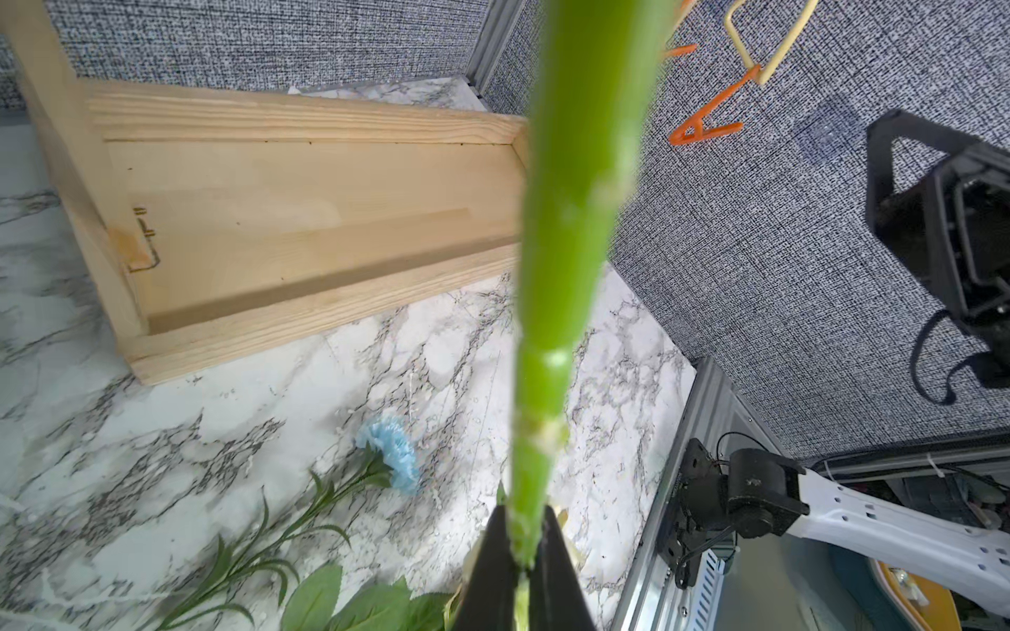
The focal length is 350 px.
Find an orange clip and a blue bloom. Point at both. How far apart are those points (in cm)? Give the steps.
Orange clip: at (696, 123), depth ≈ 54.8 cm
Blue bloom: at (384, 435), depth ≈ 29.3 cm
Gap across the image ≈ 54.2 cm
Depth gap = 54.8 − 29.3 = 25.5 cm
Total distance = √(gap across the image² + depth gap²) = √(54.2² + 25.5²) = 59.9 cm
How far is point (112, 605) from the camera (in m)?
0.219
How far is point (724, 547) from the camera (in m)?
0.487
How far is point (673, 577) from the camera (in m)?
0.441
